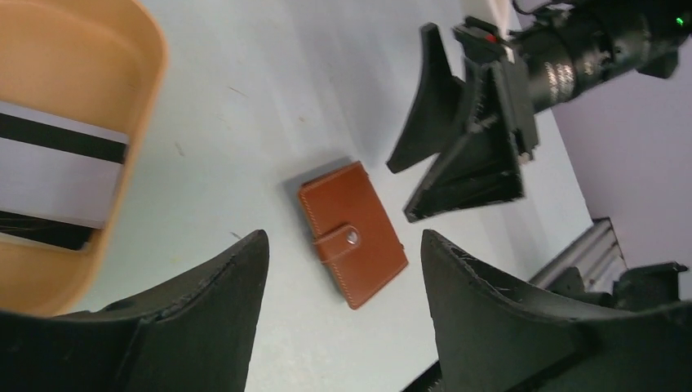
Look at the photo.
pixel x=84, y=46 distance from viewpoint ... 21.5 centimeters
farther target (pixel x=46, y=258, pixel x=448, y=293) ... pixel x=46, y=258
pixel x=419, y=238 depth estimate ... 35.2 centimeters
the credit cards at x=56, y=175 camera distance ... 18.4 centimeters
shallower of pixel x=92, y=250 and pixel x=512, y=311 ... pixel x=512, y=311
pixel x=488, y=293 distance from lens ... 8.2 centimeters
estimated 3D distance, pixel x=46, y=258 to the credit cards at x=56, y=175 ... 4.3 centimeters
